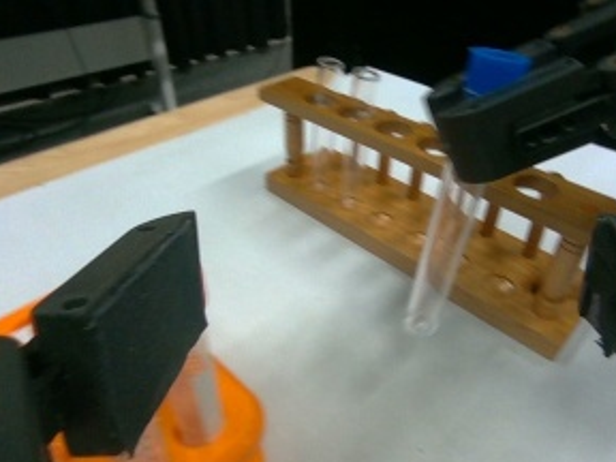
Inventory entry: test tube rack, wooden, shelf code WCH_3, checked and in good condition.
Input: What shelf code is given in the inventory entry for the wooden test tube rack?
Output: WCH_3
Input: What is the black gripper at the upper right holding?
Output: A clear tube with a blue cap
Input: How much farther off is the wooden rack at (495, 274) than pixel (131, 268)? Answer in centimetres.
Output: 20.0 centimeters
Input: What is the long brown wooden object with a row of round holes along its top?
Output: A test tube rack
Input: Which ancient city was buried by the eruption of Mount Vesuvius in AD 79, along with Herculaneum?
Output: Pompeii
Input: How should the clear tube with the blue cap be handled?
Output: Gently, keeping it upright
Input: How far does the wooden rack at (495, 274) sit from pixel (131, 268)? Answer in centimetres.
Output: 24.7 centimeters
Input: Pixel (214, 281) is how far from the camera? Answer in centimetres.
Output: 29.9 centimeters
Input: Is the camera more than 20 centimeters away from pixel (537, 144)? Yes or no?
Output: No
